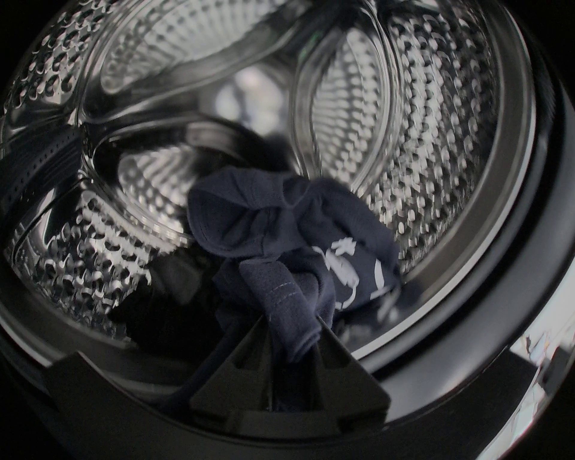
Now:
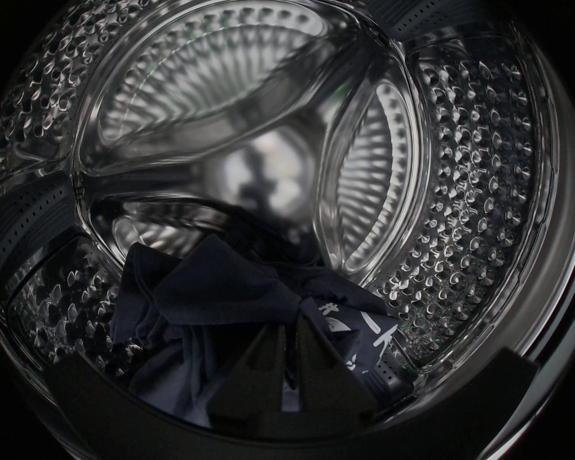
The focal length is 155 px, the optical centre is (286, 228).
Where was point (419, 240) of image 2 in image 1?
[391, 171]
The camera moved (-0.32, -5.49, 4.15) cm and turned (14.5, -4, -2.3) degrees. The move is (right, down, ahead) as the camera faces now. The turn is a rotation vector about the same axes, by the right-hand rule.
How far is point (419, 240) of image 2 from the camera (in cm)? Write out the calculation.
In image 1: (391, 171)
Lens distortion: too large to triangulate
Estimated depth: about 20.8 cm
